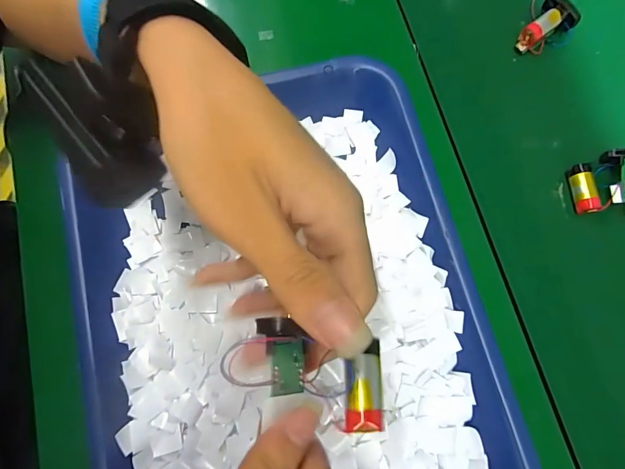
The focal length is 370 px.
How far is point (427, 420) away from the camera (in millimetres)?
235

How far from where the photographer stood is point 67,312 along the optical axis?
0.28m

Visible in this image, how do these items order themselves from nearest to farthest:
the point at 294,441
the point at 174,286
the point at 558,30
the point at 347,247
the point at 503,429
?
the point at 294,441
the point at 347,247
the point at 503,429
the point at 174,286
the point at 558,30

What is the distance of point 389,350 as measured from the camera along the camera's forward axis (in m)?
0.23

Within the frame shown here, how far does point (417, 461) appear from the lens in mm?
230

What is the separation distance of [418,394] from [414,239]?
0.336 feet

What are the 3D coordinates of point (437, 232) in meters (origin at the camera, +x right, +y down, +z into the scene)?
(0.084, -0.001, 0.249)

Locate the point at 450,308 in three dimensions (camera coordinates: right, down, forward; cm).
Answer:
(9.0, 4.8, 24.0)

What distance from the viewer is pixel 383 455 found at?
0.754 feet

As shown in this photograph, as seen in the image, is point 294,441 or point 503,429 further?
point 503,429

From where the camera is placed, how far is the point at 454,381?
23.9cm

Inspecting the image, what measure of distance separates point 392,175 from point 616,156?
172mm

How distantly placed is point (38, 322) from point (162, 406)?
4.99 inches

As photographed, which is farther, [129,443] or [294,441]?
[129,443]

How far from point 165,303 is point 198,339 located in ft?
0.12

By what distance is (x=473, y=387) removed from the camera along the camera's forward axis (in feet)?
0.77

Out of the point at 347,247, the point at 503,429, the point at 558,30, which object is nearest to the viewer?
the point at 347,247

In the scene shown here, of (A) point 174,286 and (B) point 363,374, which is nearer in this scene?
(B) point 363,374

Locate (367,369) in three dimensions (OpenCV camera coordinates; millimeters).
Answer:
(22, 54, 148)

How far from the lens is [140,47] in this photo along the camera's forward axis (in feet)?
0.48

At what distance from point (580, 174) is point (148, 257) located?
0.33 m

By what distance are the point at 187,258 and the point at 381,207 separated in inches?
5.70

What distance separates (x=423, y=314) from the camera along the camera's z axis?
0.24 m
